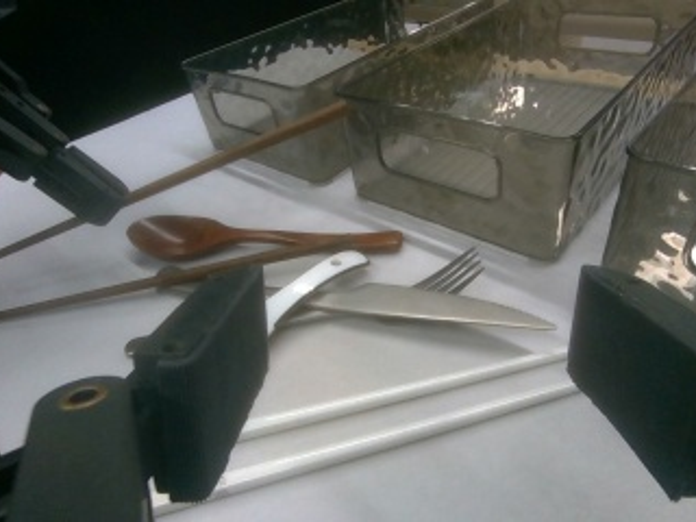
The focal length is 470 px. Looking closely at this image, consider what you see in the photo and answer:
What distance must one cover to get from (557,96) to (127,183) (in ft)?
1.274

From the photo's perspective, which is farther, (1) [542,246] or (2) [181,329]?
(1) [542,246]

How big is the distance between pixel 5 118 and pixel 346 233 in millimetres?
199

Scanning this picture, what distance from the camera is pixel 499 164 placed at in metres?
0.238

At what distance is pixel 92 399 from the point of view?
0.215 feet

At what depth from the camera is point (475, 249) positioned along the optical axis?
27.2 centimetres

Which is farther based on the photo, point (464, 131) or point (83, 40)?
point (83, 40)

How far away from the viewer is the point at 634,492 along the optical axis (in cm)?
16.2

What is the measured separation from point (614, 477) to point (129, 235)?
0.983 feet

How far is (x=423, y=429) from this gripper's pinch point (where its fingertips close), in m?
0.107

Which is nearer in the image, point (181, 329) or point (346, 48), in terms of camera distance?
point (181, 329)

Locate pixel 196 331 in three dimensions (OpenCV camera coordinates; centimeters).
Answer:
(-2.2, 1.1, 7.2)

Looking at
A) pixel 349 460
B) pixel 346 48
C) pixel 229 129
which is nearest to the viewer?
pixel 349 460

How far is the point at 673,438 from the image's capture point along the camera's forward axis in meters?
0.069

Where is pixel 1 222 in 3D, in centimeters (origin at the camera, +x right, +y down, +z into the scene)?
(-27.7, -3.1, 39.3)

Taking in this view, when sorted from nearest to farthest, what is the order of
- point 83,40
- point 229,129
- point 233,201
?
1. point 233,201
2. point 229,129
3. point 83,40

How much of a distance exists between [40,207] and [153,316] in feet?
0.669

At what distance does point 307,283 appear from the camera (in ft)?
0.823

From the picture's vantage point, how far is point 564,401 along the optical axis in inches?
7.63

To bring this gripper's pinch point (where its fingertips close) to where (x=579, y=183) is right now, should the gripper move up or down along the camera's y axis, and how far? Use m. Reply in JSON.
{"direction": "up", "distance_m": 0.046}

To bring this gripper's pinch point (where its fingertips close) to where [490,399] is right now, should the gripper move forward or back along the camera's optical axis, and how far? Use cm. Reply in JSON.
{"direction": "forward", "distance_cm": 8.9}

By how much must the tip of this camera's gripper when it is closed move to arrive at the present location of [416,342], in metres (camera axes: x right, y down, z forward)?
(0.018, 0.033, 0.120)

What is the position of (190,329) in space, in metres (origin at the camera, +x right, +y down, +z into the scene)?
(-0.024, 0.010, 0.072)

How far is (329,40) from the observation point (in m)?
0.507

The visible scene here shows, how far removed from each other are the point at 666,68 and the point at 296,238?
0.850ft

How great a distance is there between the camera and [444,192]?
277mm

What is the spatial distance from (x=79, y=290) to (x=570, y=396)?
0.291 m
